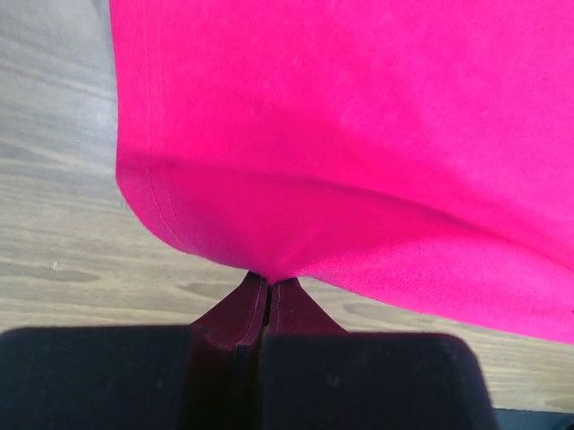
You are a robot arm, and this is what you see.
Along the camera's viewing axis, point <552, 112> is 207 millimeters out.
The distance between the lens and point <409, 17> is 175 millimeters.
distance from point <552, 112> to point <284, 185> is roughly 166 millimeters
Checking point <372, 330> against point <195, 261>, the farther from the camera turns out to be point <372, 330>.
